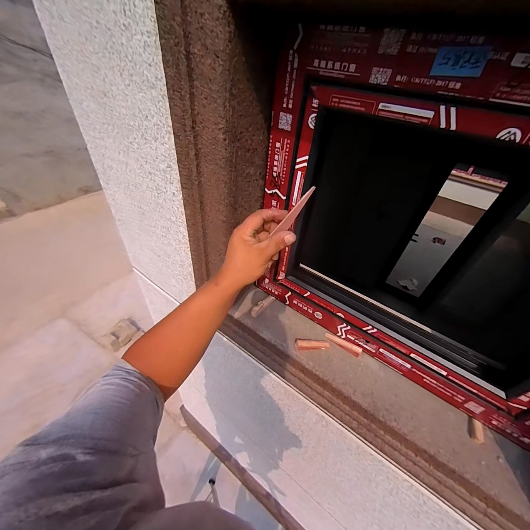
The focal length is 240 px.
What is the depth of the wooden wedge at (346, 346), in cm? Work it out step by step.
Endpoints: (324, 334), (361, 353)
True size ≈ 10.6 cm
Apparent size = sqrt((361 - 324)^2 + (353 - 334)^2) = 42 px
Distance = focal length * true size / apparent size = 240 * 10.6 / 42 = 60.6 cm
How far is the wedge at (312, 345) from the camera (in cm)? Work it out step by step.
Endpoints: (294, 344), (329, 344)
True size ≈ 8.9 cm
Apparent size = 329 - 294 = 35 px
Distance = focal length * true size / apparent size = 240 * 8.9 / 35 = 61.0 cm
